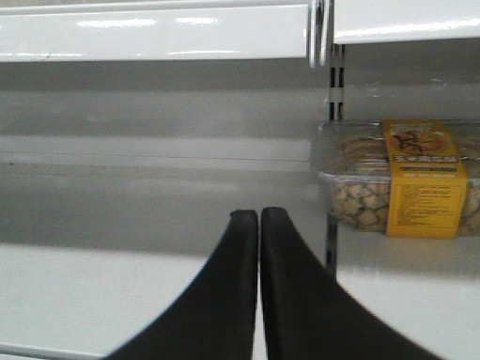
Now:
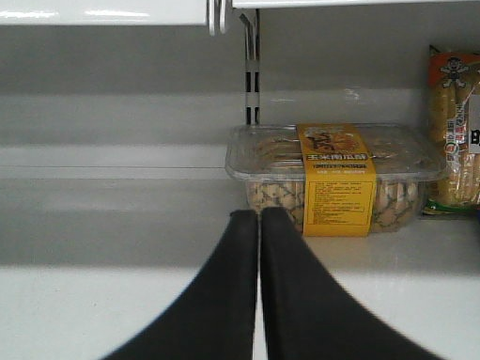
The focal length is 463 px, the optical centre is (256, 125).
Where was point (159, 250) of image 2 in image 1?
hidden
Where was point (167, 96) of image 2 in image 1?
[251, 91]
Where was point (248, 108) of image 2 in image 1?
[331, 103]
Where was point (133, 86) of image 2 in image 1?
[220, 82]
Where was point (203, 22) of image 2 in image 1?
[303, 54]
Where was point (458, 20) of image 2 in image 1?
out of view
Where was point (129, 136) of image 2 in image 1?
[215, 129]
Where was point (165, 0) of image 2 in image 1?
[268, 35]
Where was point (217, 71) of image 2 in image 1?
[300, 68]
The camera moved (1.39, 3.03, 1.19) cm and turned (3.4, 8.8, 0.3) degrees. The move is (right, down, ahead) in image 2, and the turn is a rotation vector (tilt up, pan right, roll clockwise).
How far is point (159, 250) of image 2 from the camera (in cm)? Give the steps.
Match in image 1: hidden, so can't triangulate
Depth by eye ≈ 51.3 cm
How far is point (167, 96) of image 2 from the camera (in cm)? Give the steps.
Match in image 1: (251, 91)
Lens distortion: small
Corrected for the turn = (251, 91) rotated by (-3.4, -8.8, -0.3) degrees = (179, 119)
Shift in y = 119 - 96 = 23 px
Pixels from centre = 119 - 125 = -6 px
Depth = (focal length · move down - pixels from centre · move ahead) / shift = (463 · 3.03 - (-6) · 1.19) / 23 = (1402.89 - (-7.14)) / 23 = 1410.03 / 23 = 61.3 cm
